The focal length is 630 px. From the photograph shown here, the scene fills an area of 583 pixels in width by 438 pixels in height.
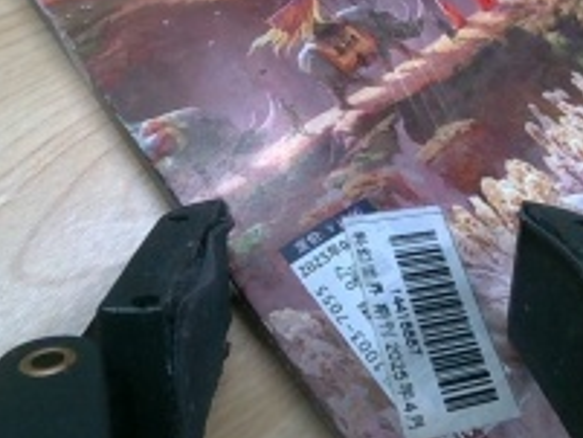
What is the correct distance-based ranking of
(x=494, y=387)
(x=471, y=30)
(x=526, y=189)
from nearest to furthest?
1. (x=494, y=387)
2. (x=526, y=189)
3. (x=471, y=30)

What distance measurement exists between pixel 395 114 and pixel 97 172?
58mm

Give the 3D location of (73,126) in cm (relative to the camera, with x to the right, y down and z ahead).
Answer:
(-4.3, -1.8, 12.5)

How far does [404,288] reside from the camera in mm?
100

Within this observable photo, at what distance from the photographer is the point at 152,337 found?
67 millimetres

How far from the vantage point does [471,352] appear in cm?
9.7

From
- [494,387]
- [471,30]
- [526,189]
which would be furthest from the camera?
[471,30]

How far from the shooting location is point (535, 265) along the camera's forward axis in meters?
0.09

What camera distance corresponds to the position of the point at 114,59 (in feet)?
0.43

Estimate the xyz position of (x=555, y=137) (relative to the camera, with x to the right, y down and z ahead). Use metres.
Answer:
(0.054, -0.017, 0.127)

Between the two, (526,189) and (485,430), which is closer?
(485,430)

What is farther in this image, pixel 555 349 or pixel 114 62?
pixel 114 62

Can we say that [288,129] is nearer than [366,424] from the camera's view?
No

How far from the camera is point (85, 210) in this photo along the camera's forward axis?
117mm

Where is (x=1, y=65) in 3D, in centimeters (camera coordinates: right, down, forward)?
(-5.9, -3.1, 13.0)

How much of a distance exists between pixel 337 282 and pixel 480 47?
77 mm

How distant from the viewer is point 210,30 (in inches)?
5.05

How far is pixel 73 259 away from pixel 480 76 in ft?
0.29

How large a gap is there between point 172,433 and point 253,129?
0.196 ft

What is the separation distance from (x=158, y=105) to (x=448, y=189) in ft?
0.19

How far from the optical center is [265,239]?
10.1 centimetres

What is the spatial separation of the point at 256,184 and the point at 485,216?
0.135 feet

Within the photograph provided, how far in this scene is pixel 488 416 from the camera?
9.3 centimetres
